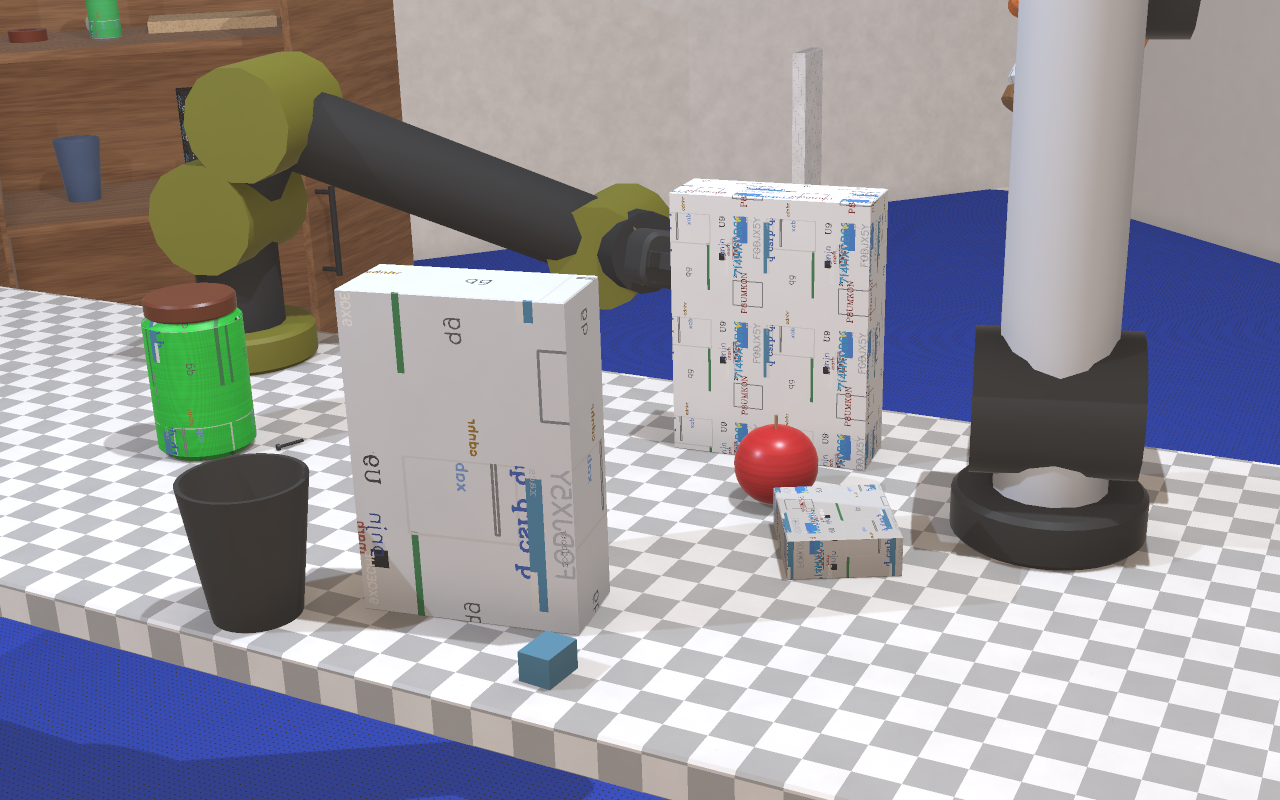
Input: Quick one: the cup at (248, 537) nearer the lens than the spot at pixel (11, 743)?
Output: yes
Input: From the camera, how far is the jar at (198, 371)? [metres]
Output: around 1.22 m
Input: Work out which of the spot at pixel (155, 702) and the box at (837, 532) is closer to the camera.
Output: the box at (837, 532)
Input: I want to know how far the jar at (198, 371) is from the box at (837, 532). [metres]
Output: around 0.54 m
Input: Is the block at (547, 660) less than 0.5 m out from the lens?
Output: no
